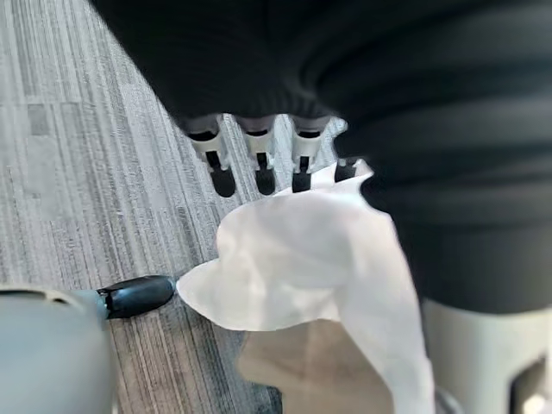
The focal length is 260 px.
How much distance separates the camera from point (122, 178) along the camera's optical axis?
51.8 centimetres

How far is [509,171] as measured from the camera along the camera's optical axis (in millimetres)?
51

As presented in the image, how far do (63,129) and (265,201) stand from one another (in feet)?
1.746

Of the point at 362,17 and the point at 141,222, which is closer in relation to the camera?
the point at 362,17

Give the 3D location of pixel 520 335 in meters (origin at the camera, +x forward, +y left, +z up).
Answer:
(0.063, -0.058, -0.029)

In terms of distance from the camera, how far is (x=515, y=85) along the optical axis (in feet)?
0.147

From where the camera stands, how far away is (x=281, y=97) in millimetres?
78

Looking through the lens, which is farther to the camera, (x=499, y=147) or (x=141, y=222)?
(x=141, y=222)

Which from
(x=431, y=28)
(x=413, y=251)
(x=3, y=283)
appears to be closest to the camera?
(x=431, y=28)

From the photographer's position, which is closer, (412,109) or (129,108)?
(412,109)

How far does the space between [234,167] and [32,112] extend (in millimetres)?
384

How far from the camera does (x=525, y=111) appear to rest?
46 mm

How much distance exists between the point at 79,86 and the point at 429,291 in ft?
2.278

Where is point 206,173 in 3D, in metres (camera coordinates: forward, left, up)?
(0.579, 0.169, 0.092)

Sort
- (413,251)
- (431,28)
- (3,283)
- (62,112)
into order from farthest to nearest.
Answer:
(62,112)
(3,283)
(413,251)
(431,28)

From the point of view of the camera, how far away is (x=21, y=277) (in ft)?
1.416

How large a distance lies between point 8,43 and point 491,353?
809 millimetres

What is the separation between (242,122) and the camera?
0.417 ft

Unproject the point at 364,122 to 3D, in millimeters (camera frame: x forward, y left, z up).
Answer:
(61, -19, 22)

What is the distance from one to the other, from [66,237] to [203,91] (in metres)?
0.536

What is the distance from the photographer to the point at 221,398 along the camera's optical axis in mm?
496

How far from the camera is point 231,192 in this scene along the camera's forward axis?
0.566 feet
